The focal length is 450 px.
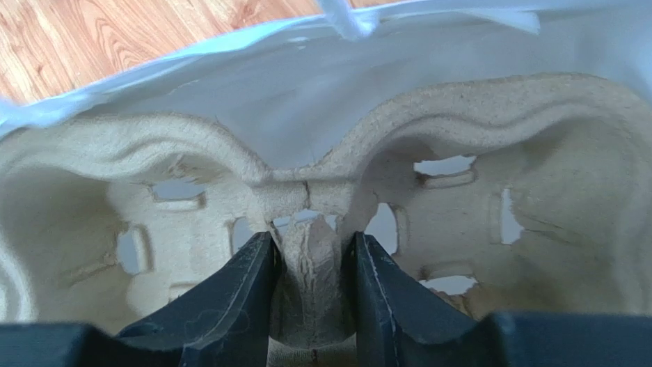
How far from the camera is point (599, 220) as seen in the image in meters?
0.14

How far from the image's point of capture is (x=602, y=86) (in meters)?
0.12

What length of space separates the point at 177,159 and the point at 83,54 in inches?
15.24

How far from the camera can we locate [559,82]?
0.12 meters

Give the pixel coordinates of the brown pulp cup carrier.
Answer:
(520, 152)

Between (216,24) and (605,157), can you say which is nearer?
(605,157)

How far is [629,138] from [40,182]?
0.17 meters

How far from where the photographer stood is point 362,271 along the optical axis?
0.11 m

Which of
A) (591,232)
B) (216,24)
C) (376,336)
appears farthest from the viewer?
(216,24)

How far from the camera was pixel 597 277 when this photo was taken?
0.14 m

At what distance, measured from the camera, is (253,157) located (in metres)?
0.12

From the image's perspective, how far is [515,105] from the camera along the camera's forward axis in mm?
118

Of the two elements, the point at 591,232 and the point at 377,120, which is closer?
the point at 377,120

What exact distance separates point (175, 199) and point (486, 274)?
115 mm

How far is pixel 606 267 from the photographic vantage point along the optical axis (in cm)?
13.7

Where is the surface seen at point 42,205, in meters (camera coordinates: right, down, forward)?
(-0.089, 0.007, 0.137)

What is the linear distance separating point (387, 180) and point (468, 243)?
0.04m

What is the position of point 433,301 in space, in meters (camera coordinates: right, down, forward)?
(0.021, 0.023, 0.089)
